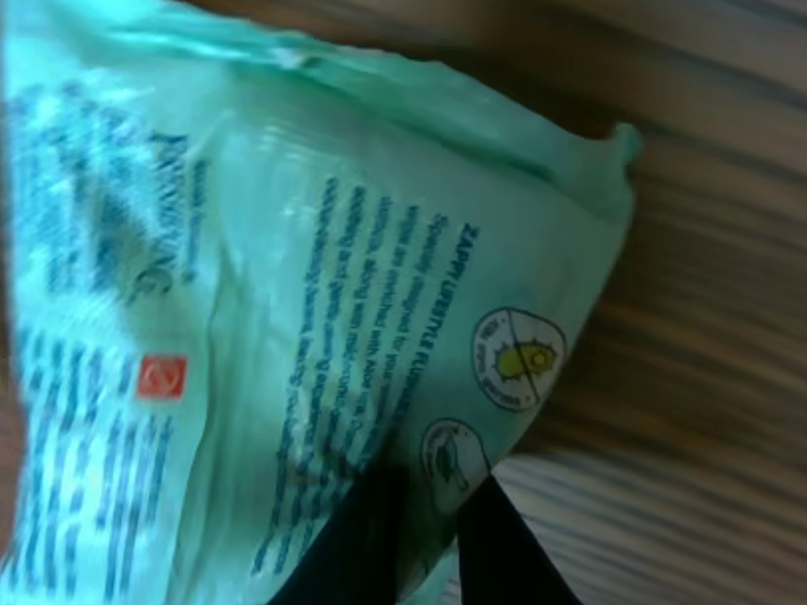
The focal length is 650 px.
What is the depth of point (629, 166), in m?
0.090
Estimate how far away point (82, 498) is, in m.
0.101
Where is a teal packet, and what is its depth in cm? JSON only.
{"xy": [315, 231], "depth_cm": 8.9}
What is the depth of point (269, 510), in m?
0.097
